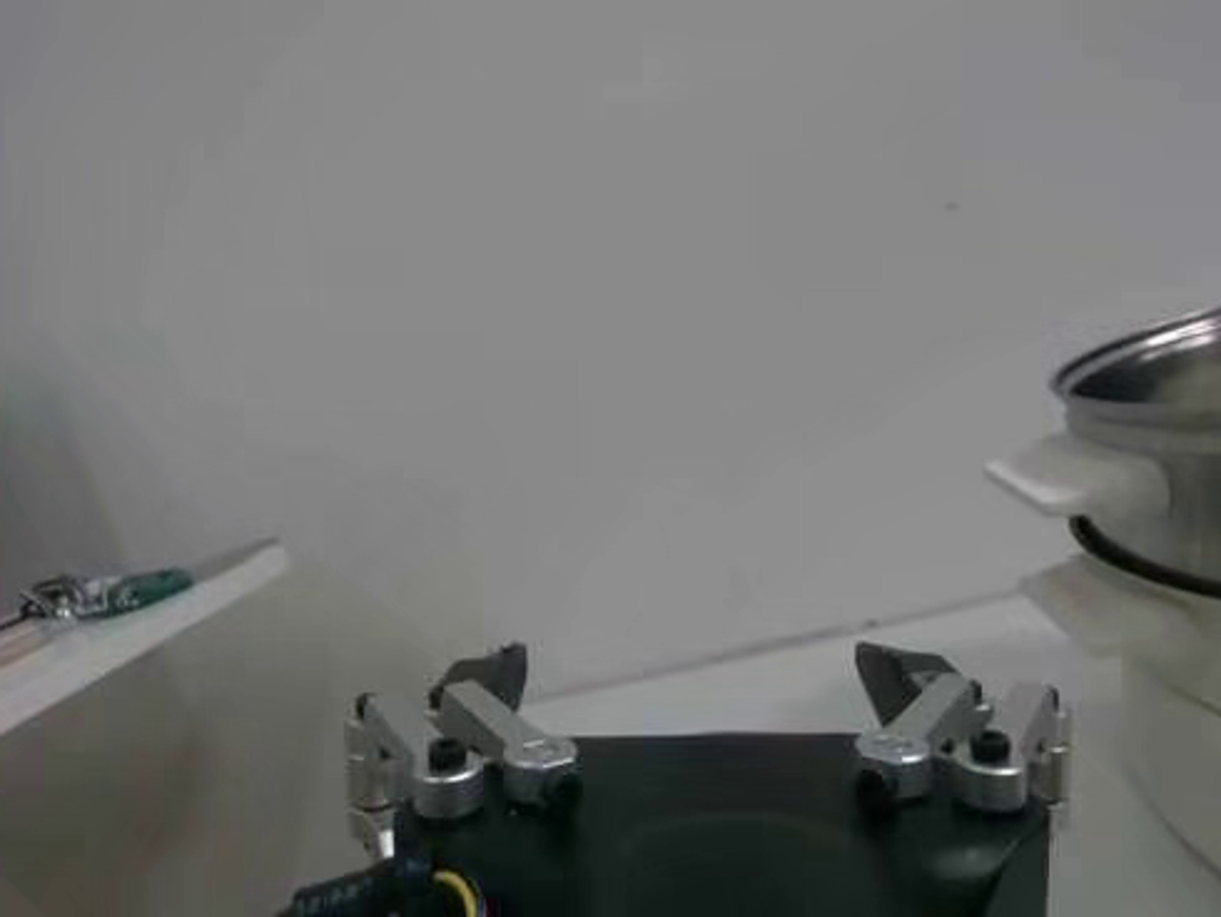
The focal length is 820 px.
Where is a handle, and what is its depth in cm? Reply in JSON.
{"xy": [1077, 479], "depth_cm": 32.6}
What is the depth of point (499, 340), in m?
0.69
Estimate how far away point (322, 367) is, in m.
0.71
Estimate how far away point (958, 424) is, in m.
0.67
